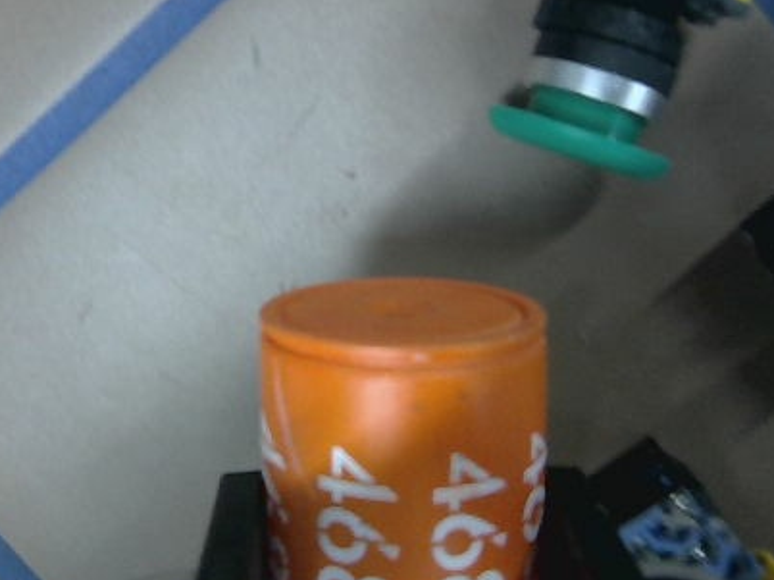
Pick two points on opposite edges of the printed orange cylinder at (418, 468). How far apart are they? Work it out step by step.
Actual size ≈ 4.4 cm
Endpoints: (262, 468), (543, 468)
Apparent size = 543 − 262 = 281 px
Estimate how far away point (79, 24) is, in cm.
21.7
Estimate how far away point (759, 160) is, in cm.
20.5
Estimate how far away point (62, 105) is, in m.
0.220
